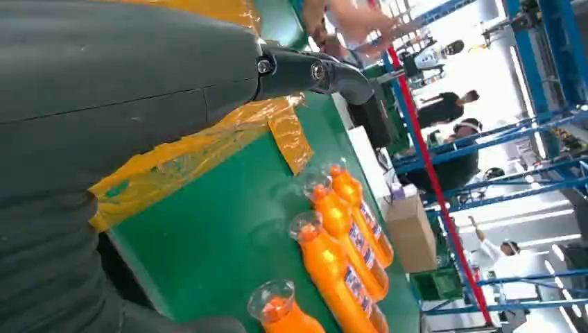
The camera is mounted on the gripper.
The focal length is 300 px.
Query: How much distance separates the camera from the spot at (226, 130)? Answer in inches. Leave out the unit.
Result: 17.8
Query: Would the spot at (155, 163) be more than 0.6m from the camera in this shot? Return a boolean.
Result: False
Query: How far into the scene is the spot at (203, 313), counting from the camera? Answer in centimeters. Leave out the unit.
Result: 31.0
